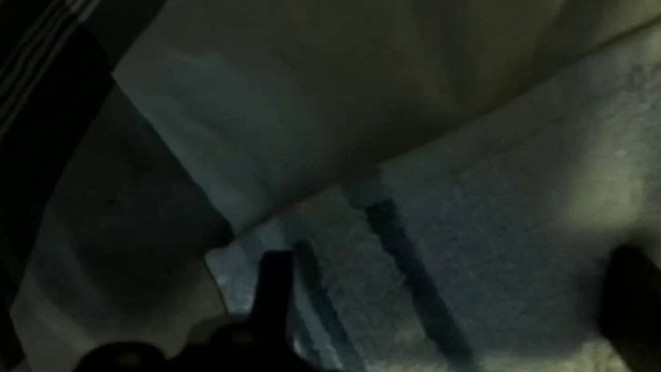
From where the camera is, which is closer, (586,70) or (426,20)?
(586,70)

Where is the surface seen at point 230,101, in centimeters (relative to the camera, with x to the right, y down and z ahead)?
(-2.7, -2.3, 18.1)

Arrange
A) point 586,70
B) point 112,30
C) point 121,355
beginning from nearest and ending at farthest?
1. point 121,355
2. point 586,70
3. point 112,30

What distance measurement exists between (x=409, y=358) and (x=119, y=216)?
0.106m

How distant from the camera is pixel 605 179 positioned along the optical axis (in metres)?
0.148

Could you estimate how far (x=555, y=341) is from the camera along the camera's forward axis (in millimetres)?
153

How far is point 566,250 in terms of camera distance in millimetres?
152

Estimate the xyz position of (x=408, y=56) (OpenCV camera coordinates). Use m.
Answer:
(0.019, -0.032, 0.168)

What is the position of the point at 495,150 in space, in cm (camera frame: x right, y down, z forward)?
(3.7, -0.8, 15.1)

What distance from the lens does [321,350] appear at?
0.173 meters

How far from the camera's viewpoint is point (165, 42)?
0.187m

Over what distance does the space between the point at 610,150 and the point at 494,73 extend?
0.034 meters

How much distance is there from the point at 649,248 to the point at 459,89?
0.057m

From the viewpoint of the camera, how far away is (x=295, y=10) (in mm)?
176

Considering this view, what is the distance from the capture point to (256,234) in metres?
0.184

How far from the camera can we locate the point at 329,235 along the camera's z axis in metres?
0.165

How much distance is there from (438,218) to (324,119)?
0.040m

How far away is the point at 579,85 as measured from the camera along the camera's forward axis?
14.6 centimetres

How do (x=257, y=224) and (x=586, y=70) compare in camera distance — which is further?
(x=257, y=224)

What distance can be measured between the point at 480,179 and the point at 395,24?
0.046 m

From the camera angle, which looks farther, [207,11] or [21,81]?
[21,81]

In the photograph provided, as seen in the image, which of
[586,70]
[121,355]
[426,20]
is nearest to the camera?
[121,355]

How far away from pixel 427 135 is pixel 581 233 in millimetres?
43
